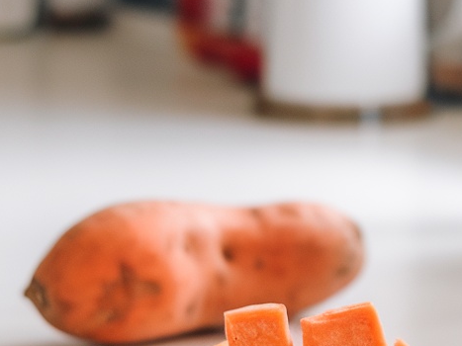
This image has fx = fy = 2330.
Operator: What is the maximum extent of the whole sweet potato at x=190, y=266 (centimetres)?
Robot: about 18 centimetres
